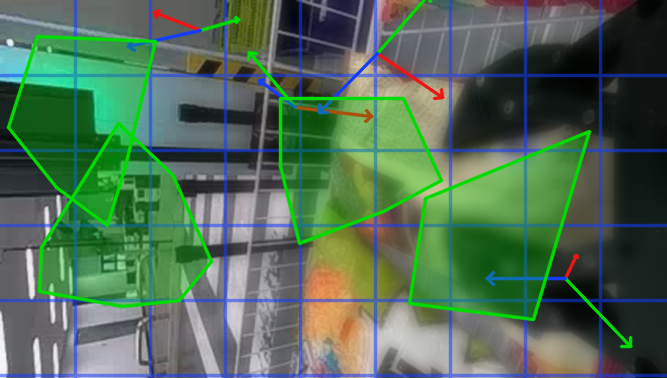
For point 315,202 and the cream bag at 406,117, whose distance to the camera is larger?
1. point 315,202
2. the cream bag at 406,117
1
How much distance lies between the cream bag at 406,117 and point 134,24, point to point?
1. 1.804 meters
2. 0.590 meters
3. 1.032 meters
1
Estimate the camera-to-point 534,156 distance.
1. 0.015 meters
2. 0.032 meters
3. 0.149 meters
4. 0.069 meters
3
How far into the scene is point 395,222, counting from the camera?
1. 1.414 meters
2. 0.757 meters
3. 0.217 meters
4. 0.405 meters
3
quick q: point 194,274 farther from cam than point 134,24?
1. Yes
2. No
1
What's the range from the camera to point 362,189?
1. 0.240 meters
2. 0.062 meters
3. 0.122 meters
1
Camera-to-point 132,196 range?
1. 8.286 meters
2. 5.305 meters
1
